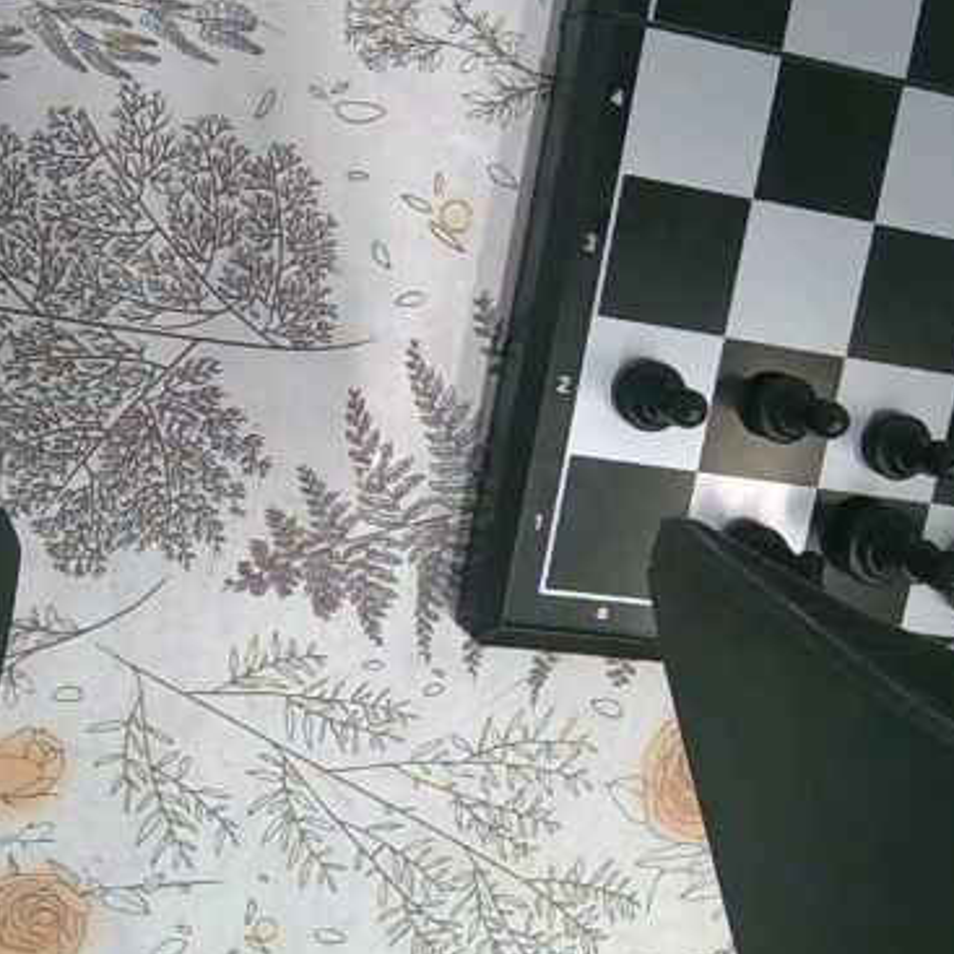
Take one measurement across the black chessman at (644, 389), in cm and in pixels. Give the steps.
Physical size ≈ 1.9 cm
Endpoints: (622, 369), (685, 427)
Apparent size = sqrt((685 - 622)^2 + (427 - 369)^2) = 86 px
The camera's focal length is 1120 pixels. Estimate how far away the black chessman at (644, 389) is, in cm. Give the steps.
Distance = focal length * physical size / apparent size = 1120 * 1.9 / 86 = 24.7 cm
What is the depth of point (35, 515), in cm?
24.7
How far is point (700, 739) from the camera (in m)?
0.129
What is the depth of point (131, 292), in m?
0.244
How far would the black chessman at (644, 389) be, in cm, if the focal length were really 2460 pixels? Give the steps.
Distance = focal length * physical size / apparent size = 2460 * 1.9 / 86 = 54.3 cm
